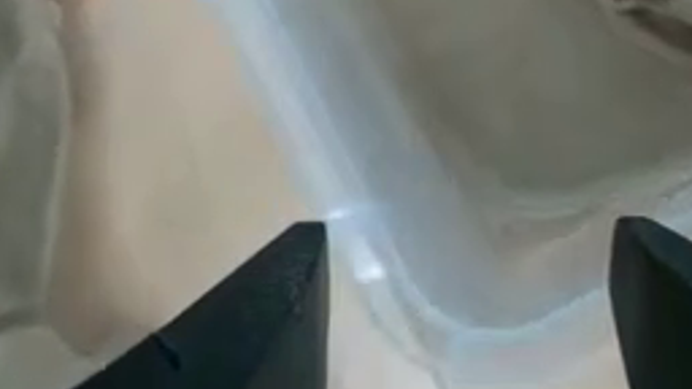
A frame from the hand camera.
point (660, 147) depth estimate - 33 centimeters.
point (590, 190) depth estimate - 33 centimeters.
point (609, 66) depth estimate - 33 centimeters.
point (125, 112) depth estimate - 37 centimeters.
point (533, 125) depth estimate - 34 centimeters.
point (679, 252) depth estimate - 9 centimeters.
